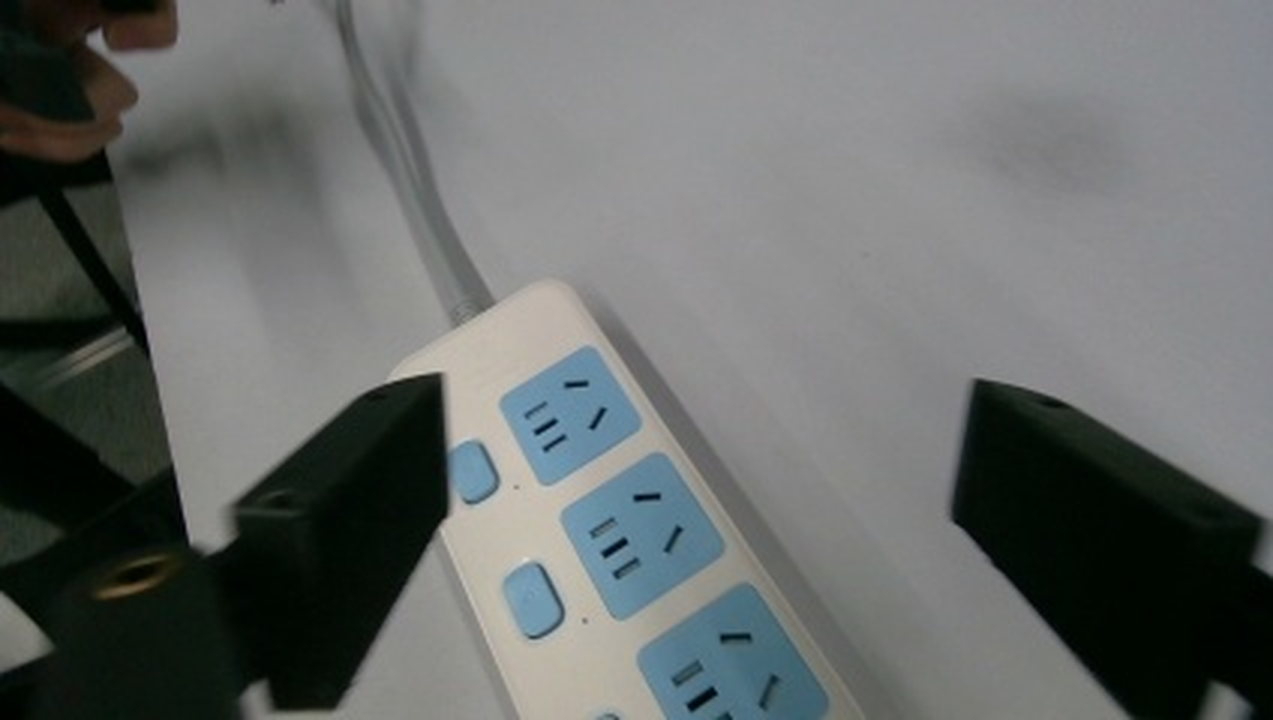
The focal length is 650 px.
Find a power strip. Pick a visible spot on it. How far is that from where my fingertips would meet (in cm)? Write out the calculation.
Where the fingertips would meet: pixel (686, 409), depth ≈ 11.2 cm
Power strip: pixel (638, 622), depth ≈ 16.2 cm
Ahead = object depth - fingertip depth = 16.2 - 11.2 = 5.0 cm
Right of the fingertips ≈ -0.8 cm
Down from the fingertips ≈ 5.7 cm
Distance = √(ahead² + right² + down²) = √(5.0² + (-0.8)² + 5.7²) = 7.6 cm
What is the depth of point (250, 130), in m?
0.337
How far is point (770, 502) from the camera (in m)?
0.199
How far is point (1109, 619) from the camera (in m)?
0.071
